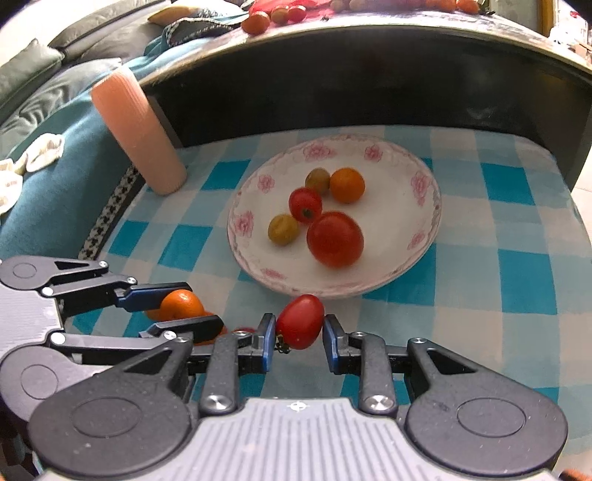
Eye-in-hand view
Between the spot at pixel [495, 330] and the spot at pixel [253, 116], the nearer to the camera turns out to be the spot at pixel [495, 330].
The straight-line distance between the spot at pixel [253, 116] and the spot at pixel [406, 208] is 24.2 cm.
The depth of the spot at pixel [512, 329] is 15.0 cm.
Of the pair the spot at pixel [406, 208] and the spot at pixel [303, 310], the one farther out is the spot at pixel [406, 208].
